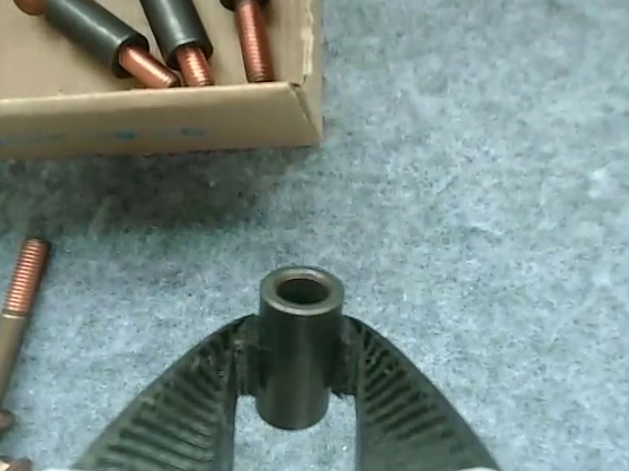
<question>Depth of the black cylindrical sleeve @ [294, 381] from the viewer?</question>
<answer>About 4.2 in</answer>
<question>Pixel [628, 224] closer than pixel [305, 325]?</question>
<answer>Nope</answer>
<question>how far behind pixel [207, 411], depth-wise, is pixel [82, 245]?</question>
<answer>About 4.2 in</answer>
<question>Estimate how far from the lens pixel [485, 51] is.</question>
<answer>About 6.9 in</answer>
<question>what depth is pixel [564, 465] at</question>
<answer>About 6.3 in</answer>
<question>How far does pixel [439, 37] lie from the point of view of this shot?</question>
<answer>About 7.0 in</answer>
